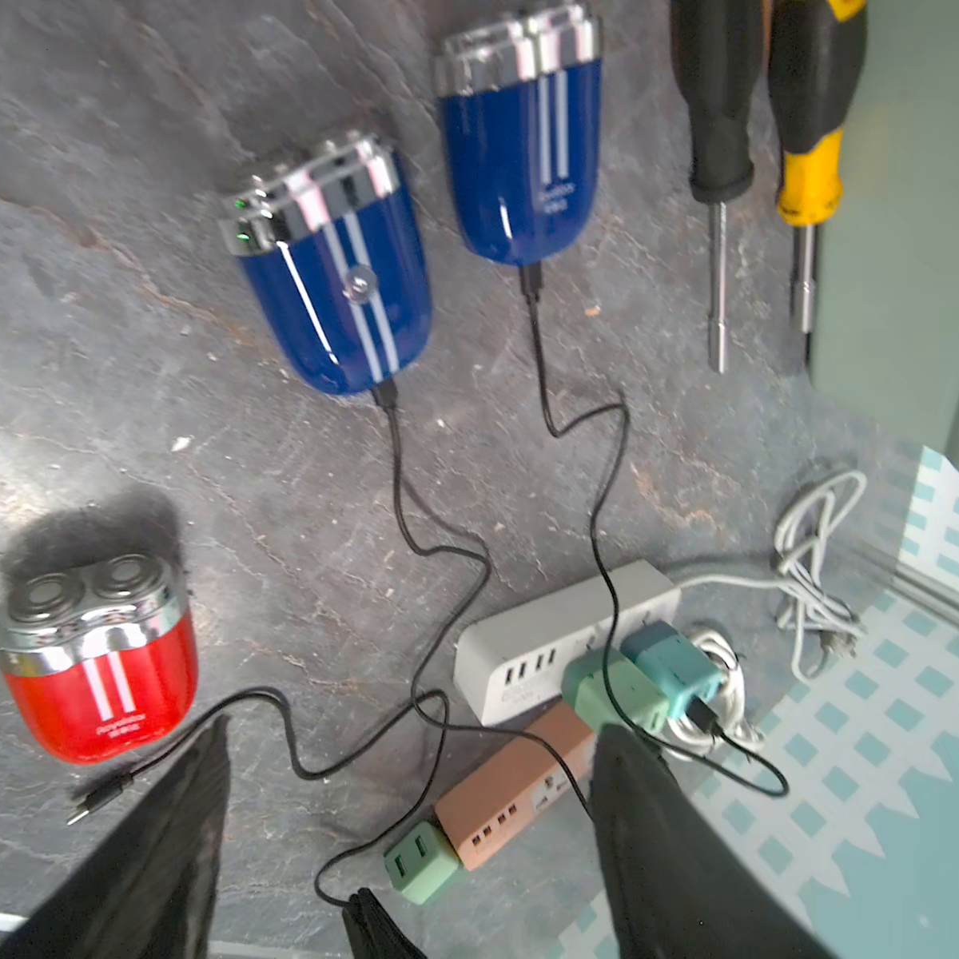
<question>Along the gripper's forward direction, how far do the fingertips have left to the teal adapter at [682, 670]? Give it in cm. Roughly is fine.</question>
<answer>The teal adapter at [682, 670] is 17 cm ahead.</answer>
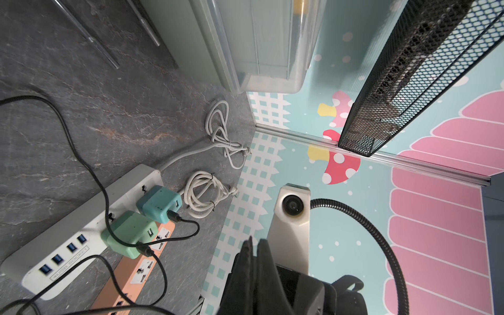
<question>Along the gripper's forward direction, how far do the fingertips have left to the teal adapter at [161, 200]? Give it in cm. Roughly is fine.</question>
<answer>The teal adapter at [161, 200] is 13 cm ahead.</answer>
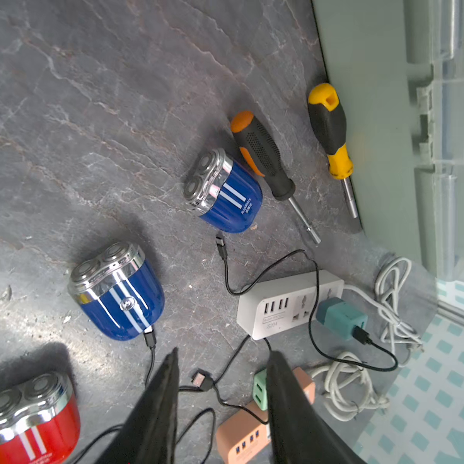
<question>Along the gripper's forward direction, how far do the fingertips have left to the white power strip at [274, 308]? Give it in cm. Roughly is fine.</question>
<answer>The white power strip at [274, 308] is 16 cm ahead.</answer>
